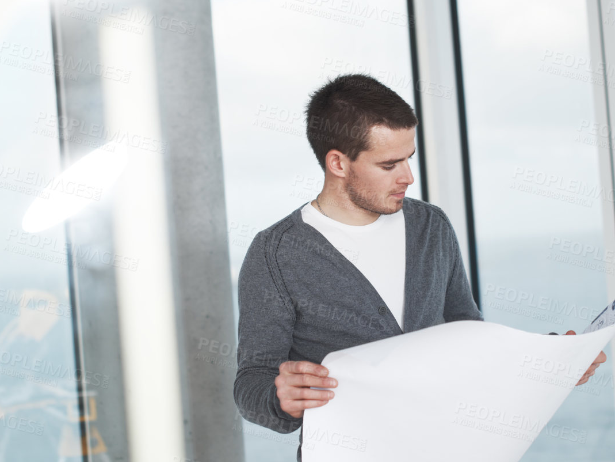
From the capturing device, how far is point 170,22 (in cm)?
248

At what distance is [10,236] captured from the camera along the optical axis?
7.67 feet

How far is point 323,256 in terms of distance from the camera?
1.50 meters

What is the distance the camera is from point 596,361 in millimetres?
1398

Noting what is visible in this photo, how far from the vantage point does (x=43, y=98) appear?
2.40m

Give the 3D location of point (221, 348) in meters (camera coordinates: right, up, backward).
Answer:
(-0.28, -0.39, -2.48)

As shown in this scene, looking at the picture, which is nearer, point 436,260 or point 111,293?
point 436,260

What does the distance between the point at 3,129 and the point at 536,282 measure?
1.84m

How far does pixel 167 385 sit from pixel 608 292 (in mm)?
1449

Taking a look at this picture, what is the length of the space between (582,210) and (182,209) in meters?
1.31

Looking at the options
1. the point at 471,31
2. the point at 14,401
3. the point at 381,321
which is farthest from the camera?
the point at 471,31

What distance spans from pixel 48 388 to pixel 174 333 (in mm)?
433

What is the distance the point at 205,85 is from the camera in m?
2.50

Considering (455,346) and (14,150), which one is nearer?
(455,346)

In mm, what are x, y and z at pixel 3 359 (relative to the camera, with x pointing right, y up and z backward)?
(-948, -399, -2315)

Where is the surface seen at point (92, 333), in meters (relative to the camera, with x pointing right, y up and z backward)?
(-0.70, -0.33, -2.42)

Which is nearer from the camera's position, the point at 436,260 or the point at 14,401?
the point at 436,260

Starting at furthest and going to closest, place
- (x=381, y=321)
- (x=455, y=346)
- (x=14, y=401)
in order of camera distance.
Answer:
(x=14, y=401)
(x=381, y=321)
(x=455, y=346)

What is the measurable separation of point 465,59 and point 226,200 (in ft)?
3.39

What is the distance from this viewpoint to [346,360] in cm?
127

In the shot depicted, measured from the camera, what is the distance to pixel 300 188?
2.69m

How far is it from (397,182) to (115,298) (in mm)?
1261

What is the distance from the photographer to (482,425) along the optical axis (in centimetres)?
125
